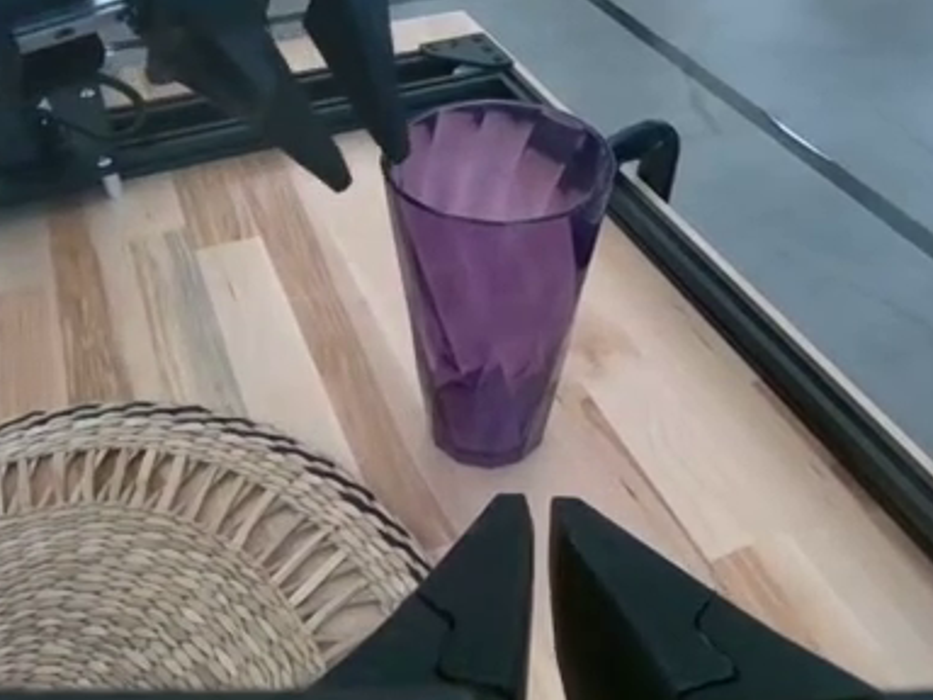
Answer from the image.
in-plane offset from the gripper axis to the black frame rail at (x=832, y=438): 17 centimeters right, 10 centimeters down.
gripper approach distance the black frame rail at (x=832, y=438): 27 centimeters.
